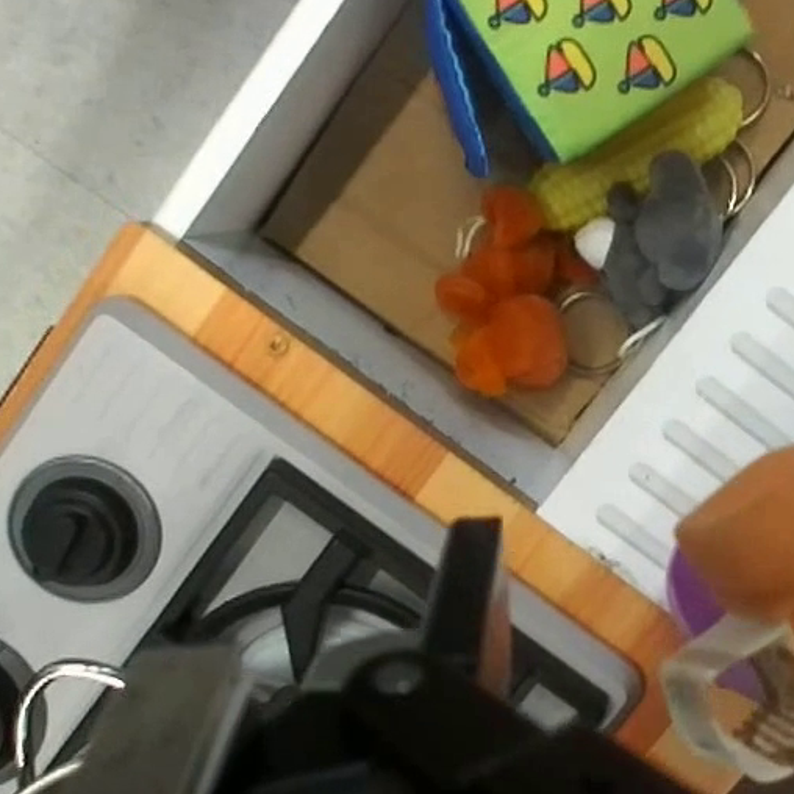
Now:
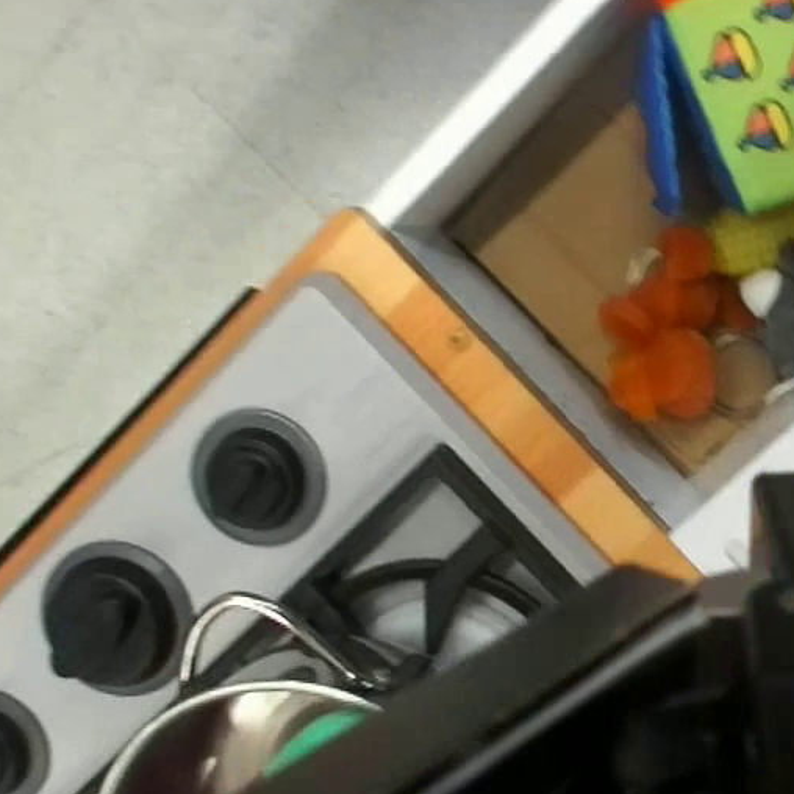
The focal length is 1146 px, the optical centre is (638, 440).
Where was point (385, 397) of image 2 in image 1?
[208, 420]
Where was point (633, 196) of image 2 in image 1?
[448, 163]
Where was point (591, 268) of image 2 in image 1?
[418, 246]
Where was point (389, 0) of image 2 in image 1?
[192, 3]
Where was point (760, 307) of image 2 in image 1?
[597, 258]
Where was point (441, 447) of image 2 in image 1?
[277, 462]
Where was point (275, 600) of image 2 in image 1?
[115, 661]
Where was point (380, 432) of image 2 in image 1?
[209, 457]
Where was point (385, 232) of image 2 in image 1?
[179, 242]
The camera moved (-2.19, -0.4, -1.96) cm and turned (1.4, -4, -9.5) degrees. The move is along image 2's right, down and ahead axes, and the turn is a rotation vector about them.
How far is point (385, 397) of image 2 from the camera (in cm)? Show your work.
Match in image 1: (208, 420)
Lens distortion: small
With the camera's turn undone = (208, 420) rotated by (-1.4, 4, 9.5) degrees = (304, 386)
Parallax in x = 304 - 385 = -81 px
Pixels from centre = 304 - 638 = -334 px
Depth = (focal length · move right - pixels from centre · move ahead) / parallax = (1146 · (-2.19) - (-334) · (-1.96)) / (-81) = (-2509.74 - 654.64) / (-81) = -3164.38 / (-81) = 39.1 cm
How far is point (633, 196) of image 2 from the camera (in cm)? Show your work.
Match in image 1: (448, 163)
Lens distortion: small
With the camera's turn undone = (448, 163) rotated by (-1.4, 4, 9.5) degrees = (575, 174)
Parallax in x = 575 - 633 = -58 px
Pixels from centre = 575 - 638 = -63 px
Depth = (focal length · move right - pixels from centre · move ahead) / parallax = (1146 · (-2.19) - (-63) · (-1.96)) / (-58) = (-2509.74 - 123.48) / (-58) = -2633.22 / (-58) = 45.4 cm
